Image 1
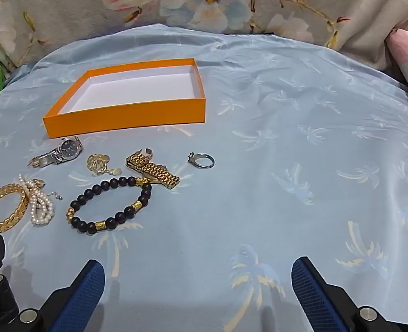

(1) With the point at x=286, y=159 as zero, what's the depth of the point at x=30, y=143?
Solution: 40 millimetres.
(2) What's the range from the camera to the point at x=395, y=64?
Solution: 535 millimetres.
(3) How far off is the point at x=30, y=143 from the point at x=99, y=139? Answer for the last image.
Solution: 111 millimetres.
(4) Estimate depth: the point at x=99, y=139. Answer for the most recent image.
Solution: 278 millimetres.
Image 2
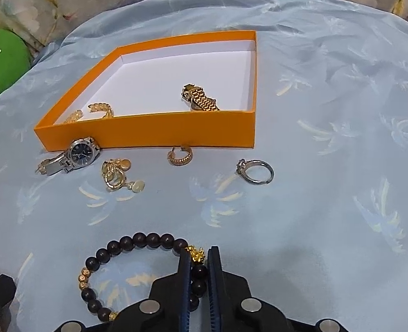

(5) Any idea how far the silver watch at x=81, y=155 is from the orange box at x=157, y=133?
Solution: 70 millimetres.
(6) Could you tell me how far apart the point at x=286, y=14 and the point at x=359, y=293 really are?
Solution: 430 millimetres.
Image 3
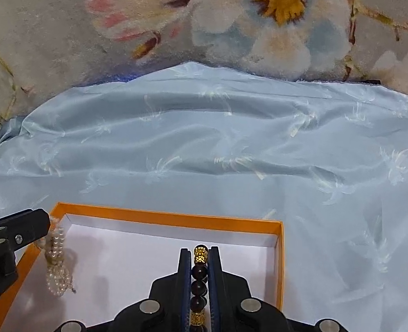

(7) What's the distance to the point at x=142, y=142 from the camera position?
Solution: 295 millimetres.
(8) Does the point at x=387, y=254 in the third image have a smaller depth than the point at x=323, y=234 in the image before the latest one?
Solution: No.
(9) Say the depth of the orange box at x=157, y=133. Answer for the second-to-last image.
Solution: 189 millimetres.
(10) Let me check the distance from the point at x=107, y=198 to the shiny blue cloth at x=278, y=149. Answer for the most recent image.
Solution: 190 millimetres.
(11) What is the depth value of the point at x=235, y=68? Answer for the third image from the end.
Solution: 468 millimetres.
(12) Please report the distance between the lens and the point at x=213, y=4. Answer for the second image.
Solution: 399 millimetres.
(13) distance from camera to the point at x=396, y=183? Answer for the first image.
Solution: 214 millimetres.
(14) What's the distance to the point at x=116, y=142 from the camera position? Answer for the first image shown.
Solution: 273 millimetres.
